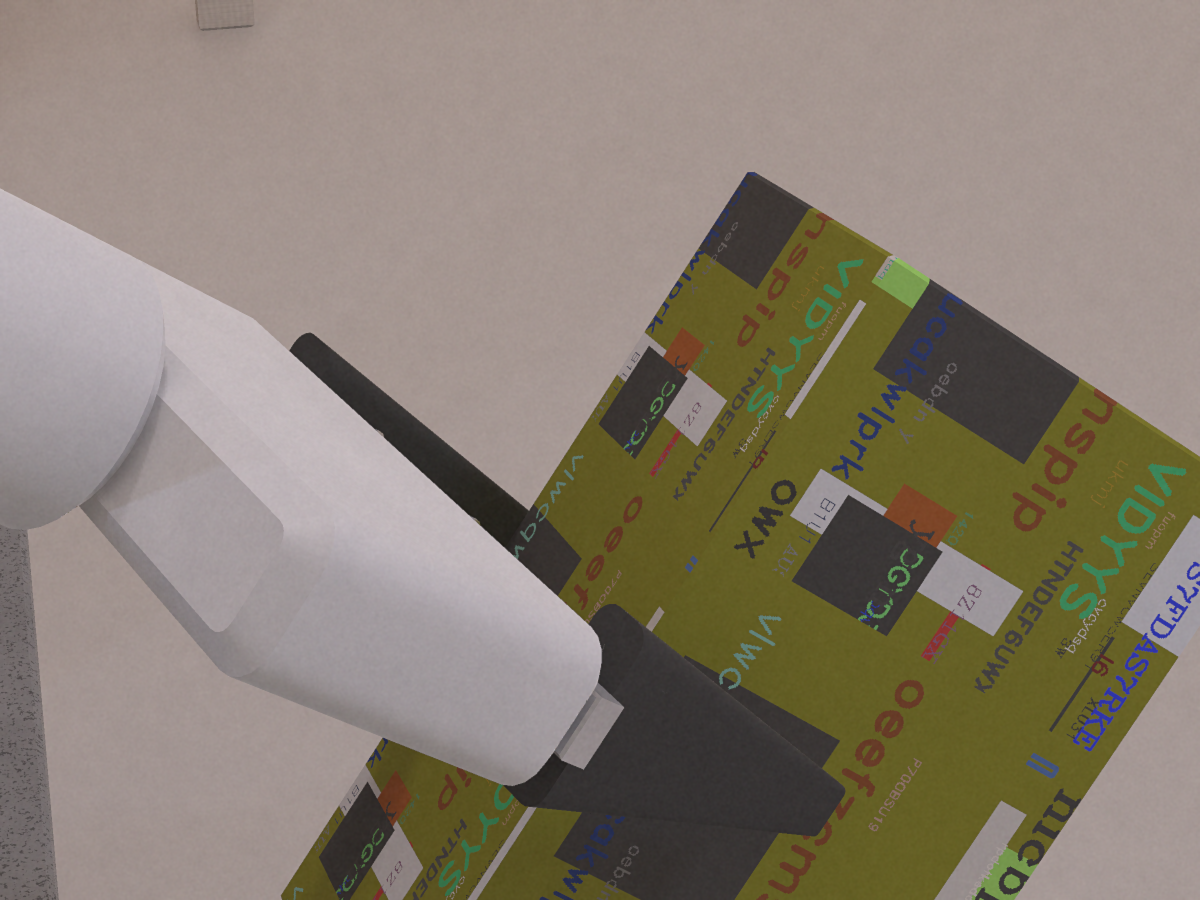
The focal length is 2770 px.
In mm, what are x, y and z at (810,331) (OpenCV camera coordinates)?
(36, -20, 477)

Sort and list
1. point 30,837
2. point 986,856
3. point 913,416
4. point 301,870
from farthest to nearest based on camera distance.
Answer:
point 30,837 → point 301,870 → point 986,856 → point 913,416

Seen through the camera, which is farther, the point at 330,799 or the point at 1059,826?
the point at 330,799

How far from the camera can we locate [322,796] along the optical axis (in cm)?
187.9

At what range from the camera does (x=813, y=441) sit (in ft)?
1.545

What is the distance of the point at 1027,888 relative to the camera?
1772mm

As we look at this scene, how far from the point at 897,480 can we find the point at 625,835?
0.256ft

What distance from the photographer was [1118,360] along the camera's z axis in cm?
250.6

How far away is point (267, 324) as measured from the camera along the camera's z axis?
2605 mm

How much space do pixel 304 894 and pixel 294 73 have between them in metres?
2.807

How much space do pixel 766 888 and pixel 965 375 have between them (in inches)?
3.90

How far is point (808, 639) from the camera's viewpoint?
482mm

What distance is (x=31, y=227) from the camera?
1.285 ft

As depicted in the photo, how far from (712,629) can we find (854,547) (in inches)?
1.13

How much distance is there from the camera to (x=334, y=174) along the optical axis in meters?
2.966

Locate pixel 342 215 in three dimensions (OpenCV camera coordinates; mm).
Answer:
(-266, -242, 2856)

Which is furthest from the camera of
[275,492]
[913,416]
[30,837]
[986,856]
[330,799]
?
[330,799]

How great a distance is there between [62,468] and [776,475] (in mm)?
131

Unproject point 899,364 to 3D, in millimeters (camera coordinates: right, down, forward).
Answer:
(51, -15, 471)

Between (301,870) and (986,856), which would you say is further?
(301,870)

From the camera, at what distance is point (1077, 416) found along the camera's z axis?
0.485 metres

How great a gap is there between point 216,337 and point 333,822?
0.419ft

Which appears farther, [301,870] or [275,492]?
[301,870]
